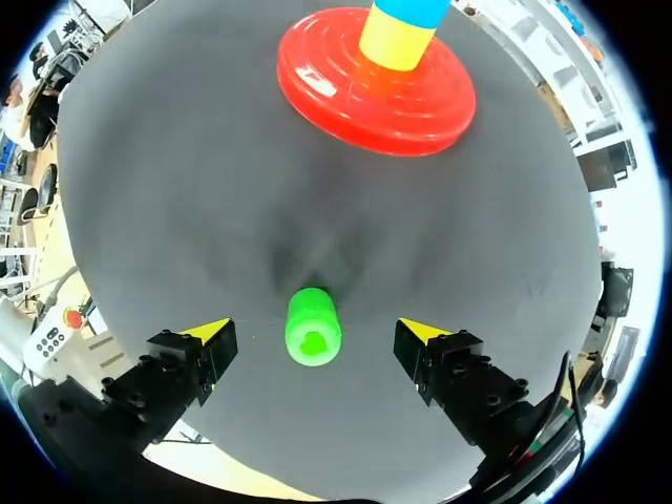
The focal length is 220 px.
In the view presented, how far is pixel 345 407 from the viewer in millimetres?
135

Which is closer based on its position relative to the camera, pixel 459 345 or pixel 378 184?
pixel 459 345

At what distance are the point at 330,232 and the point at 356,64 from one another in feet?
0.393

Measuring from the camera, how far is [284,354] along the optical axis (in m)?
0.133

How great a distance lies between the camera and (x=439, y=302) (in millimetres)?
138

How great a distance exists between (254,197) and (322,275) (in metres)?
0.065

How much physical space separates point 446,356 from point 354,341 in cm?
8.3

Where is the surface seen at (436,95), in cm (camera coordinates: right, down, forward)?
(8.1, -10.8, 11.7)

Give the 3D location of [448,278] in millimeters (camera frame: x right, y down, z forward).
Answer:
(89, 24, 139)

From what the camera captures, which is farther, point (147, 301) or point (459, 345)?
point (147, 301)

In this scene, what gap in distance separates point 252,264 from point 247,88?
13.4 cm

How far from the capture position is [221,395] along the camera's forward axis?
13.1 centimetres

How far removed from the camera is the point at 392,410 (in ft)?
0.447

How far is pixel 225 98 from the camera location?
0.132m

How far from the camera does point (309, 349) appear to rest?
0.083 m

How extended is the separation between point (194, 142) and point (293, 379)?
0.607 ft

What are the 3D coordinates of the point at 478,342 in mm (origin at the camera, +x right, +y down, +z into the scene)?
(57, 36, 62)

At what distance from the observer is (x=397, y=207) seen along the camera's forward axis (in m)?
0.137

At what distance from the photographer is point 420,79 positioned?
0.117 m

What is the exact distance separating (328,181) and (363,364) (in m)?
0.125

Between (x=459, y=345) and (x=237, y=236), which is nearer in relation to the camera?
(x=459, y=345)
